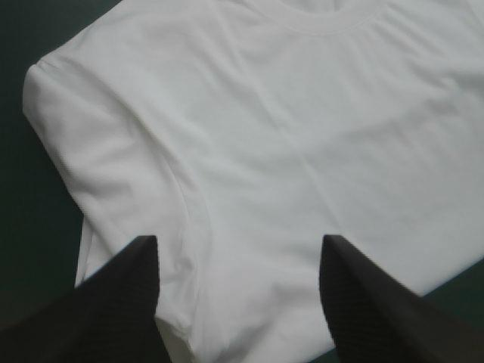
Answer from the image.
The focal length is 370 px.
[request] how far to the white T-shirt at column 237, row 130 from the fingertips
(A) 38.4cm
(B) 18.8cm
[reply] (B) 18.8cm
